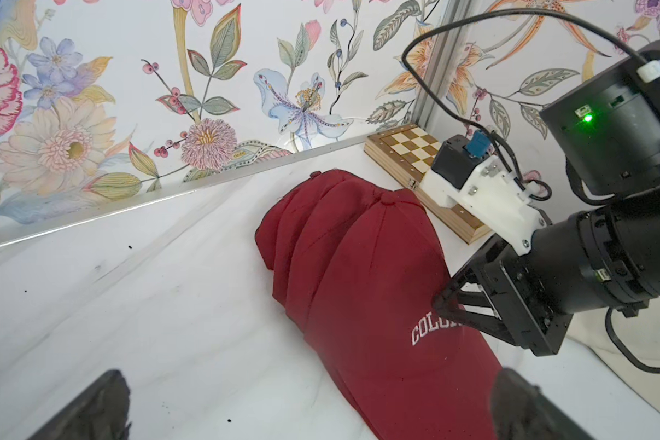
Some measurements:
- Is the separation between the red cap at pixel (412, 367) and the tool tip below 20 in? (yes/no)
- Yes
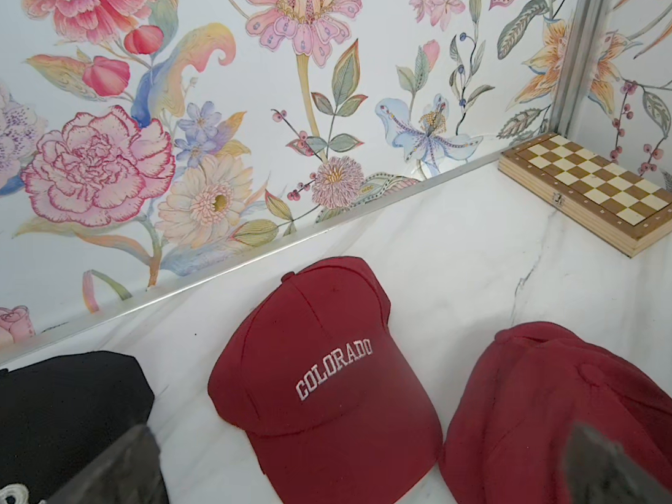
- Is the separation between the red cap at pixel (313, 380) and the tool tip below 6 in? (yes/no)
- No
